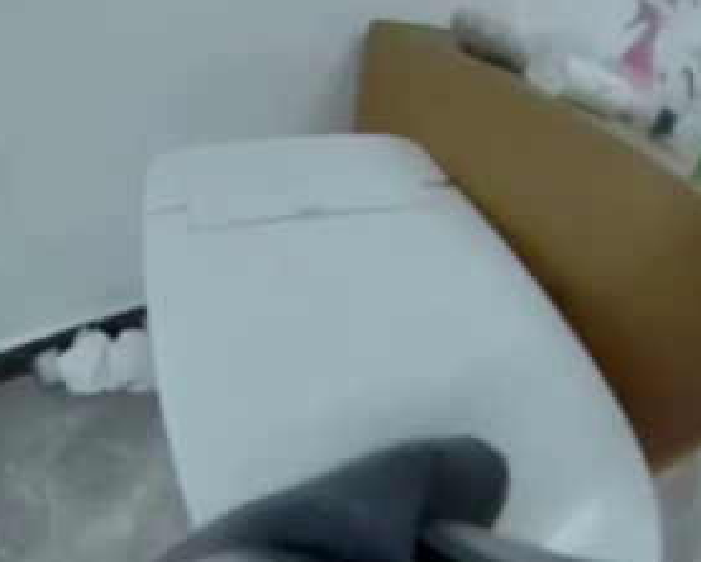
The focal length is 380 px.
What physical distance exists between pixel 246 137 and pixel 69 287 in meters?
0.465

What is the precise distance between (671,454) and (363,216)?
43.7 centimetres

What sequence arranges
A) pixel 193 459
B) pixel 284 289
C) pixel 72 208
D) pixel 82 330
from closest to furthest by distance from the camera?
pixel 193 459 < pixel 284 289 < pixel 72 208 < pixel 82 330

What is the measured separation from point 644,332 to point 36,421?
3.523ft

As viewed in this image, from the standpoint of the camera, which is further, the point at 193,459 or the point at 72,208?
the point at 72,208

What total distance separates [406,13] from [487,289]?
0.598m

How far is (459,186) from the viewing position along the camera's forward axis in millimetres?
523

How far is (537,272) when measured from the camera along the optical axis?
433 millimetres

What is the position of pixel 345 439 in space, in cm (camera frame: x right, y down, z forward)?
(-0.5, 10.8, 24.8)

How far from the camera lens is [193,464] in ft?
0.731

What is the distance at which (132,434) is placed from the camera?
2.275 feet

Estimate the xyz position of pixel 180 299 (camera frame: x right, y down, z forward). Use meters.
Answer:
(-0.147, 0.014, 0.322)

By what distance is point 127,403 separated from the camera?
73.9 cm

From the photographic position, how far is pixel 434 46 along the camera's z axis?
52.9 cm

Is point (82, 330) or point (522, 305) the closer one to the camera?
point (522, 305)

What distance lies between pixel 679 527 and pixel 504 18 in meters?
1.153

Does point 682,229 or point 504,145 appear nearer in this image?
point 682,229

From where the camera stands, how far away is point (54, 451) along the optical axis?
63.9 centimetres

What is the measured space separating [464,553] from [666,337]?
0.367 meters

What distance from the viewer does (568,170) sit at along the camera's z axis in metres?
0.379

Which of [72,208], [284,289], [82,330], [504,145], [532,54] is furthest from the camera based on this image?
[82,330]

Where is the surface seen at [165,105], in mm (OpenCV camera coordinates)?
(-308, -298, 599)

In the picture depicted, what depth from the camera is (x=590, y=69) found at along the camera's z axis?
41.9cm
